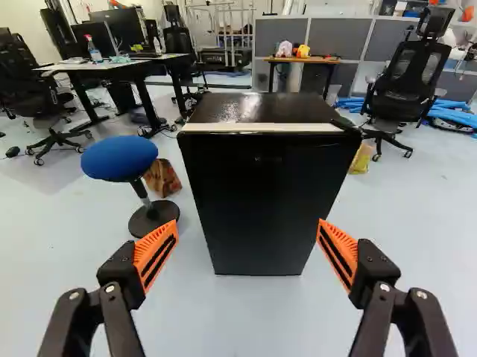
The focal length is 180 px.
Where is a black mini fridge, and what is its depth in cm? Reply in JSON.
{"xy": [256, 204], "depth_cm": 58.5}
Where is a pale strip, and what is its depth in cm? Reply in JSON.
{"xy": [261, 128], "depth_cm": 47.0}
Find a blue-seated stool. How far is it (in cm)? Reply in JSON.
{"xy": [118, 158], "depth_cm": 75.3}
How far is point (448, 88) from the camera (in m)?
2.45
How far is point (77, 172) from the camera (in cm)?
166.3
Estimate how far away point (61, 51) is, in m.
3.30
